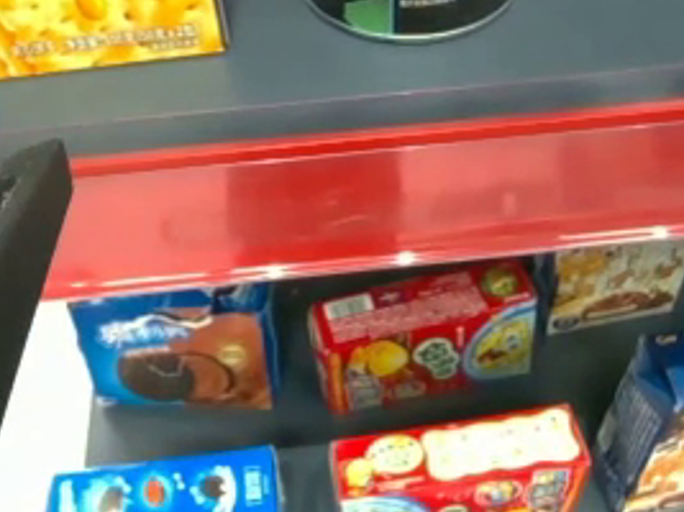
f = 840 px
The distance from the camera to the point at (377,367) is 62.4 cm.
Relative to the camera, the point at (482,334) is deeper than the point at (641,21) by 35.3 cm.
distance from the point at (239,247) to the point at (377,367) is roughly 37.7 cm
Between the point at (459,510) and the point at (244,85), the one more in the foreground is the point at (244,85).
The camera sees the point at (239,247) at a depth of 26.2 cm.
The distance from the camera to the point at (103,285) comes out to 26.7 cm.
